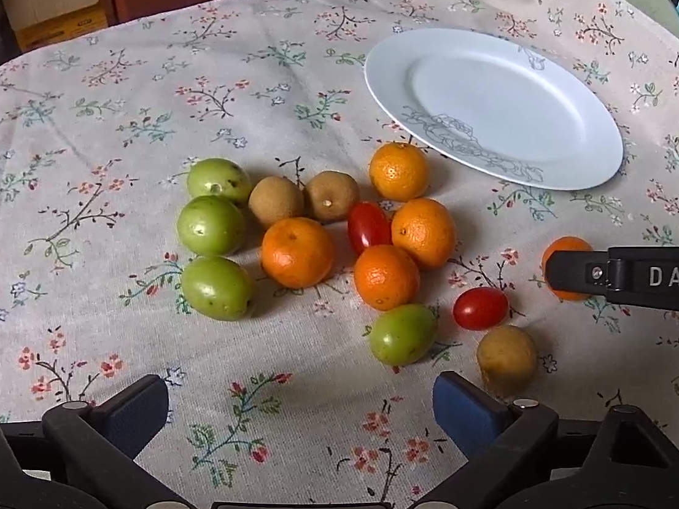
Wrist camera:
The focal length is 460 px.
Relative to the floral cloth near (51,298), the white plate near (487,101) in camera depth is farther.
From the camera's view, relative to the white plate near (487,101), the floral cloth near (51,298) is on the left.
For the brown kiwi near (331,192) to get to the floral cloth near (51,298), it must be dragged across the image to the left.
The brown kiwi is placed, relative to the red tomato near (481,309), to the left in this shot.
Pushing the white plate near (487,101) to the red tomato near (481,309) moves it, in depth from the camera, closer
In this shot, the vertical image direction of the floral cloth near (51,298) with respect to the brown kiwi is down.
